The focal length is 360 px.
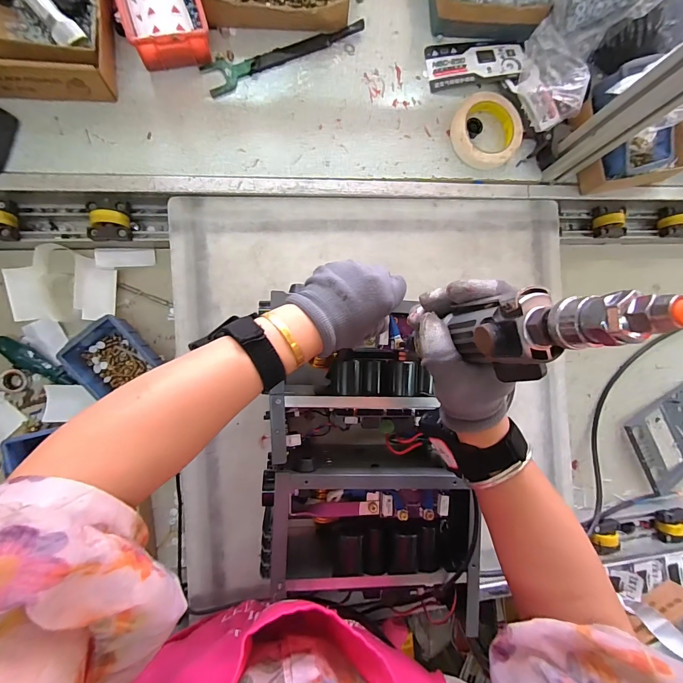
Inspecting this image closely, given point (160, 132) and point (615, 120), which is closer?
point (615, 120)

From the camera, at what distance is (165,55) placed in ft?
1.559

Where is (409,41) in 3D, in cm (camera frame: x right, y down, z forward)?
(10.3, -45.2, 55.1)

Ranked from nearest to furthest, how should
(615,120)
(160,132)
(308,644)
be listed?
1. (308,644)
2. (615,120)
3. (160,132)

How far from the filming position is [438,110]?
550mm

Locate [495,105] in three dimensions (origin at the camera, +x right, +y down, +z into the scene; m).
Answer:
(0.237, -0.361, 0.554)

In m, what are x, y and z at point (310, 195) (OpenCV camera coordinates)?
(-0.044, -0.210, 0.524)

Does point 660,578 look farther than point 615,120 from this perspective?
Yes

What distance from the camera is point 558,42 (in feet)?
1.669

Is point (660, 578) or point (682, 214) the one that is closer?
point (660, 578)

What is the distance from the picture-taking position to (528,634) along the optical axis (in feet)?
0.816

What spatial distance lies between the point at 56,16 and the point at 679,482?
124.4 centimetres

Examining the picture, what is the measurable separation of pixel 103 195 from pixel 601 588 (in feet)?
2.298

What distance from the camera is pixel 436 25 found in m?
0.543

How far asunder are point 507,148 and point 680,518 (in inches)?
27.81

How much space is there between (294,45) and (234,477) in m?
0.621

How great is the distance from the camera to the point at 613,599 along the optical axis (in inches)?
10.45

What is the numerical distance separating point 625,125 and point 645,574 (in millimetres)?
681

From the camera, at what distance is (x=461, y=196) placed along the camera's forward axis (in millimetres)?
549

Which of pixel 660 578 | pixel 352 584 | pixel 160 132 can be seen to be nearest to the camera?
pixel 352 584

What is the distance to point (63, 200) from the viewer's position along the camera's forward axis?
521 mm

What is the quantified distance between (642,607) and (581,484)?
0.612ft

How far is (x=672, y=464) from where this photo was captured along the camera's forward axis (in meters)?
0.678
